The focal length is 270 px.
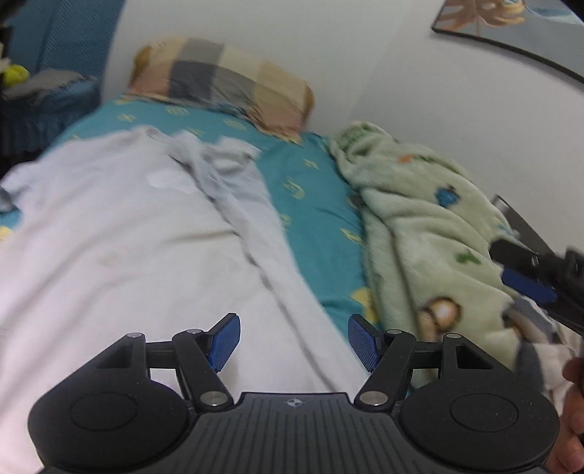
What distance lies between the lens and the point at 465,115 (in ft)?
2.47

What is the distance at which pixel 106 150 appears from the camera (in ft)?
1.30

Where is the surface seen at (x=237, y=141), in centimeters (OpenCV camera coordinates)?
(-13.6, -26.9, 59.8)

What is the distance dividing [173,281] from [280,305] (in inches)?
5.06

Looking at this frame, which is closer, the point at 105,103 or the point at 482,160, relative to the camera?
the point at 482,160

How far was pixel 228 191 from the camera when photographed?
456 millimetres

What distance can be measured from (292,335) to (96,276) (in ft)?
0.74

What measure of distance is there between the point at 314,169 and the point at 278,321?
61.9cm

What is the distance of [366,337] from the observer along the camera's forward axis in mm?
111

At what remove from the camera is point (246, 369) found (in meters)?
0.24

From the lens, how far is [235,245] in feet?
1.22

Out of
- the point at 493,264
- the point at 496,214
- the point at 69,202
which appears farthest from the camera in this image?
the point at 496,214

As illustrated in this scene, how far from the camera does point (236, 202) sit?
443 mm

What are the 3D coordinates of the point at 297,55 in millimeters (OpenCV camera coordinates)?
(12, -970, 1069)

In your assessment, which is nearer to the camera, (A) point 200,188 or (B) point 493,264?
(B) point 493,264

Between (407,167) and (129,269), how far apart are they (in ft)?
1.85

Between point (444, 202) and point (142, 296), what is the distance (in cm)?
50.4

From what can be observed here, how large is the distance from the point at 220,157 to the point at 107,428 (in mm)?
535

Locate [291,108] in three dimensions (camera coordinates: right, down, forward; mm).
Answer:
(-15, -609, 1014)

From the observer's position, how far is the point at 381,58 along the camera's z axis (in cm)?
114.1

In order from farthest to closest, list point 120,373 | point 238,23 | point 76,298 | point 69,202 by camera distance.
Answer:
point 238,23, point 69,202, point 76,298, point 120,373

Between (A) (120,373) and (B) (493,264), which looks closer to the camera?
(A) (120,373)

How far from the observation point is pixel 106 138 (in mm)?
406
